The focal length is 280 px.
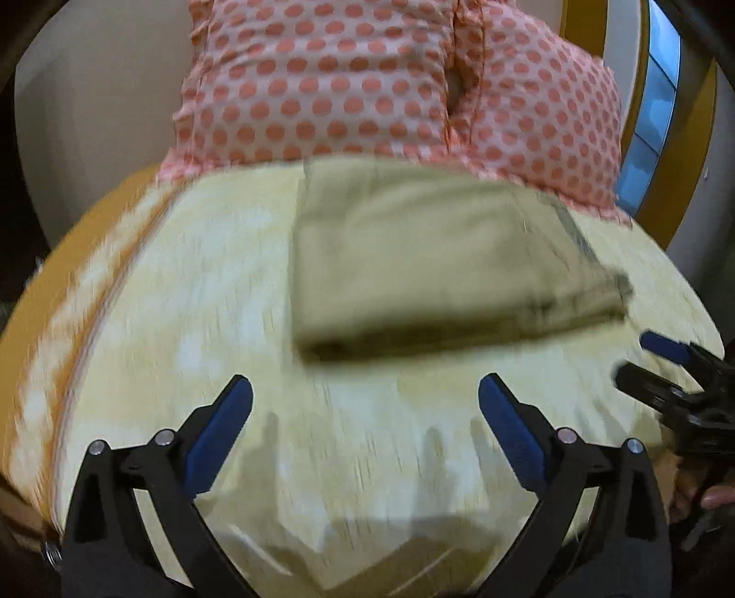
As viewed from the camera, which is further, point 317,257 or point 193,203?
point 193,203

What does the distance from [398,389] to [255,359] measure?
8.2cm

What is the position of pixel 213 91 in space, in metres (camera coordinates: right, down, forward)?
(-0.227, -0.311, 0.283)

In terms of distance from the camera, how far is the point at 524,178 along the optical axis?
0.41 m

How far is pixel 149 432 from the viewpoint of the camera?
104 mm

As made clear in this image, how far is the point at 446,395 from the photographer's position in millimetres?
148

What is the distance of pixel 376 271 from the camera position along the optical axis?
16.4cm

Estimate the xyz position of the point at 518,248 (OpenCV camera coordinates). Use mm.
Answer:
(133, -48, 219)

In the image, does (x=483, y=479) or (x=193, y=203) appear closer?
(x=483, y=479)

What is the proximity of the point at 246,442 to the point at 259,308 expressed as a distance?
3.48 inches

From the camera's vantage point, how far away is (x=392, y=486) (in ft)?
0.36

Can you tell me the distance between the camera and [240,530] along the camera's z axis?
85 mm

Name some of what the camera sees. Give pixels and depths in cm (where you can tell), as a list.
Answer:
- pink polka-dot dress (368, 83): 31.8 cm
- khaki pants (441, 258): 18.3 cm
- yellow tablecloth (184, 299): 17.5 cm
- wood-framed window (657, 138)

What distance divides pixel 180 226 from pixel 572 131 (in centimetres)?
61.7

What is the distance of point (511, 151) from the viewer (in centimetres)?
38.5

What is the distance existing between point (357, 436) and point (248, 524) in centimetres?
7.0

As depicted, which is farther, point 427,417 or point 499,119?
point 499,119

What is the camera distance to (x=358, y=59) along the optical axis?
0.30m
